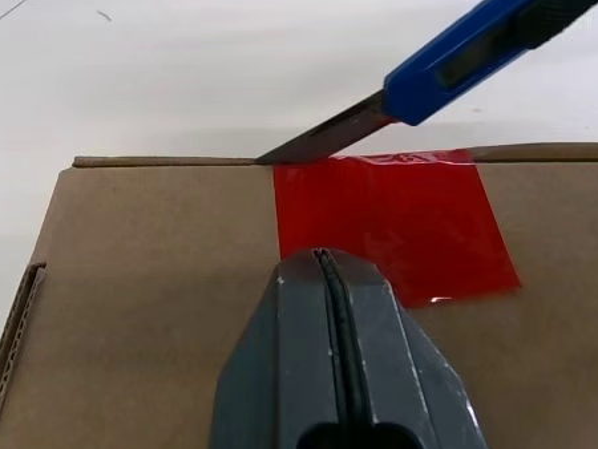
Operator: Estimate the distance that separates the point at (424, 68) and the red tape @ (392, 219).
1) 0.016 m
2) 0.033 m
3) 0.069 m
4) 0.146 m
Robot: 2
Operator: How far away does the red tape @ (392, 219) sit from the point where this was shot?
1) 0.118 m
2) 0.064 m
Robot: 1
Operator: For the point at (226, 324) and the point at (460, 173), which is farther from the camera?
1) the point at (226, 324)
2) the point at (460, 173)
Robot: 2
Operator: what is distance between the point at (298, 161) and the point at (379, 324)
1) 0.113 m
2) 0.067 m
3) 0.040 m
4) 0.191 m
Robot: 2
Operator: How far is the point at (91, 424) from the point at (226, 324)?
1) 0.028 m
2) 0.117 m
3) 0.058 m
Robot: 1
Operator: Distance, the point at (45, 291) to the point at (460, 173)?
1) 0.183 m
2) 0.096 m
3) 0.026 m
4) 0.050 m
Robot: 2
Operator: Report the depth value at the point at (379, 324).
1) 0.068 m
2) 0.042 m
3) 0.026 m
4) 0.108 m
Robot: 1
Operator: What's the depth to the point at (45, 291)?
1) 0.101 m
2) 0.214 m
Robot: 1
